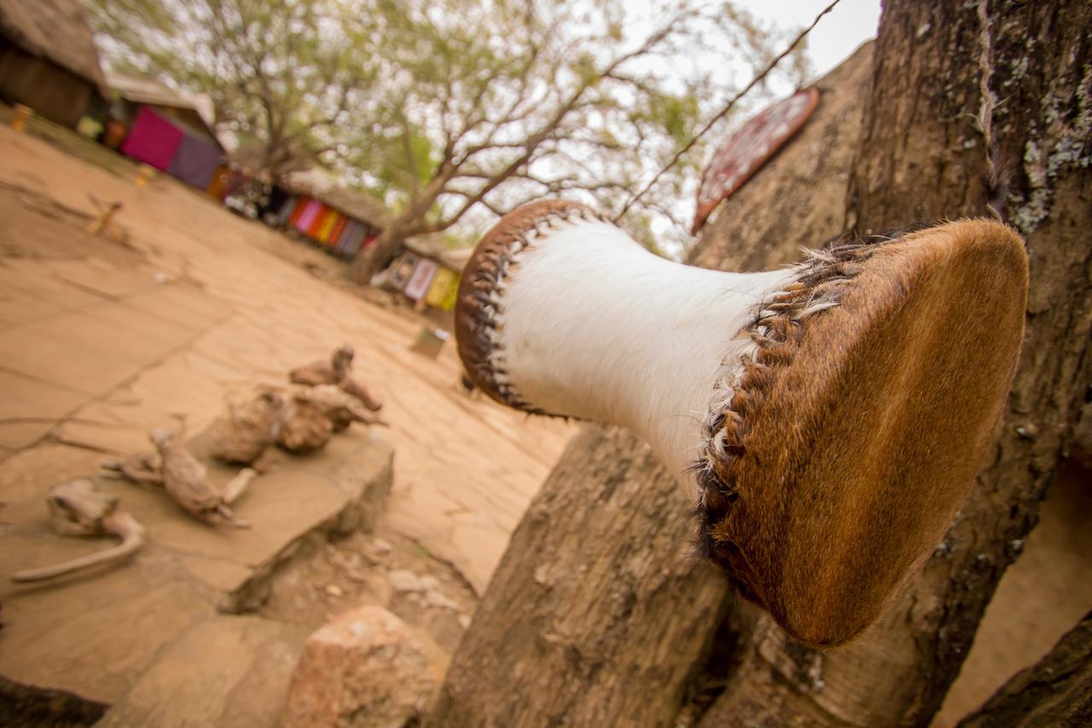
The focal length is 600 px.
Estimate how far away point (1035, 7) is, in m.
0.572
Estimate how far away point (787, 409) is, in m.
0.383
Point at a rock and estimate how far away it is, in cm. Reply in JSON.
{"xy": [363, 672], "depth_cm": 99.7}
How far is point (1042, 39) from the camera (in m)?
0.571
